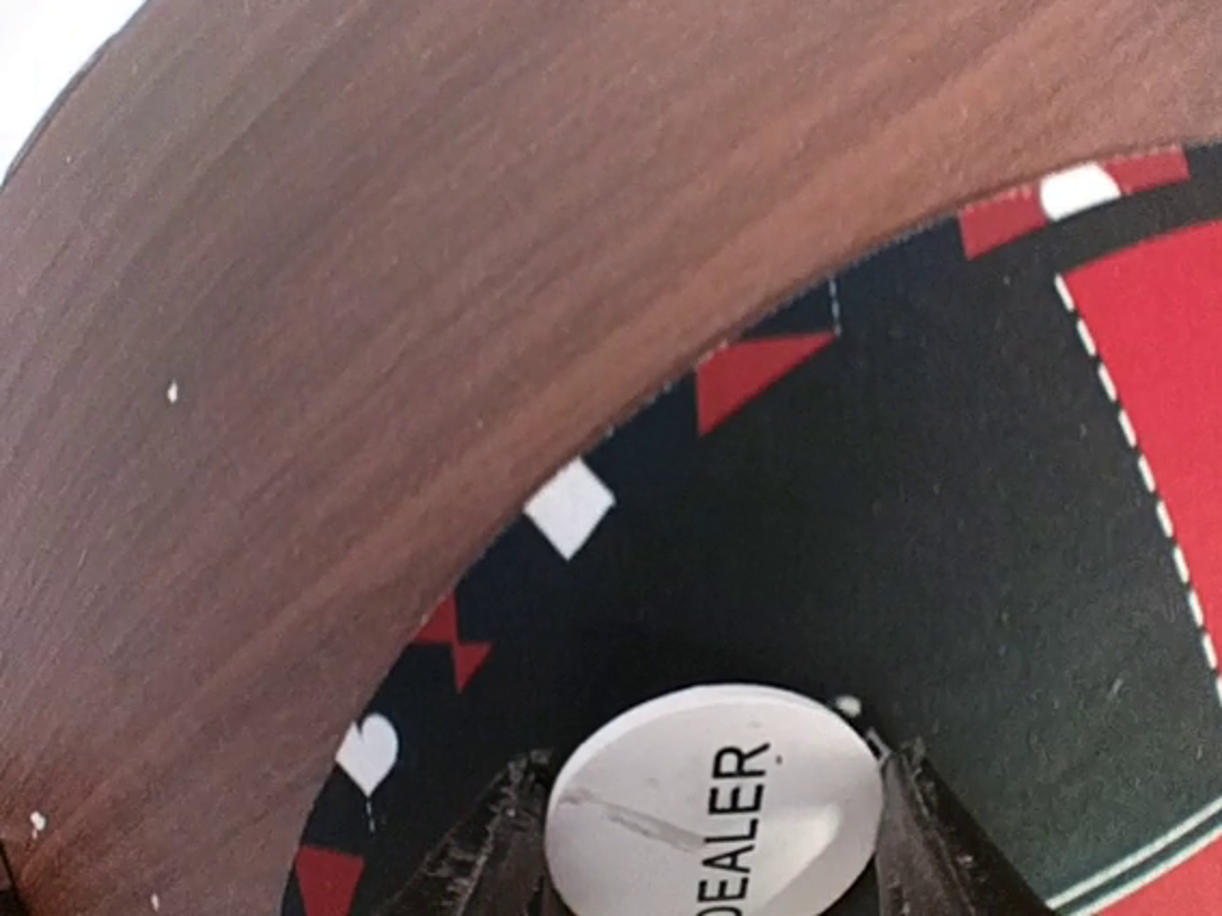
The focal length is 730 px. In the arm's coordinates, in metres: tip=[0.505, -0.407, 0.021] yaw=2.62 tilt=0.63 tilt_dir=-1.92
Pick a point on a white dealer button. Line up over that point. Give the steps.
White dealer button: pixel (720, 798)
Spot straight below the gripper: (716, 790)
Error right in the picture ≈ 0.002 m
Error up in the picture ≈ 0.001 m
Picture right, in the arm's axes = (cos(yaw), sin(yaw)) = (cos(2.62), sin(2.62)) = (-0.867, 0.498)
Picture up, in the arm's axes = (-sin(yaw), cos(yaw)) = (-0.498, -0.867)
Move = error right × picture right + error up × picture up = 0.002 × (-0.867, 0.498) + 0.001 × (-0.498, -0.867) = (-0.002, 0.000) m
Target = tip + move = (0.505, -0.407) + (-0.002, 0.000) = (0.503, -0.407) m
Distance to move = √((-0.002)² + 0.000²) = 0.002 m
Lined up before the move (within 0.02 m)? 0.002 < 0.02, so yes
